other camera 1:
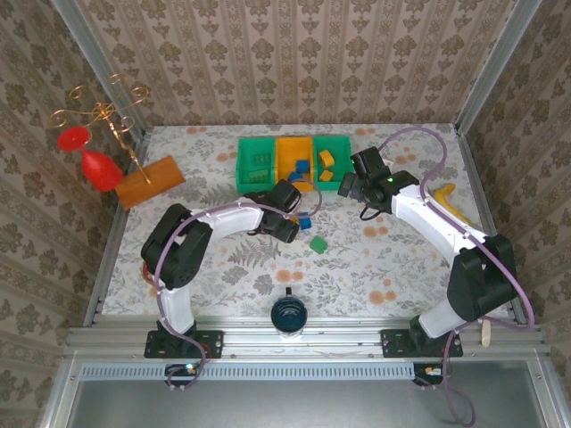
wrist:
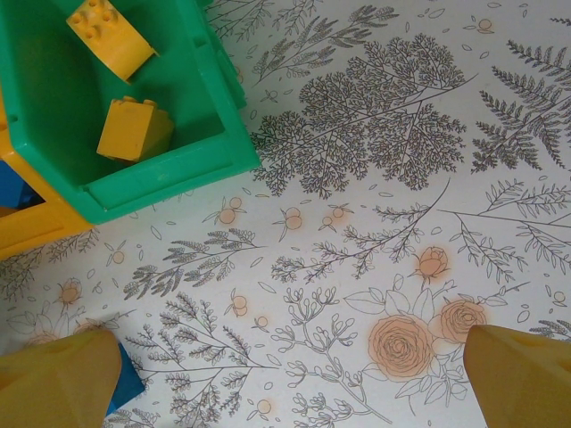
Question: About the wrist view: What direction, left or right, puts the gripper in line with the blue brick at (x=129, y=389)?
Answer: The answer is left.

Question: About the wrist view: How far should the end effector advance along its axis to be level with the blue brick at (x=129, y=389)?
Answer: The blue brick at (x=129, y=389) is 93 mm ahead.

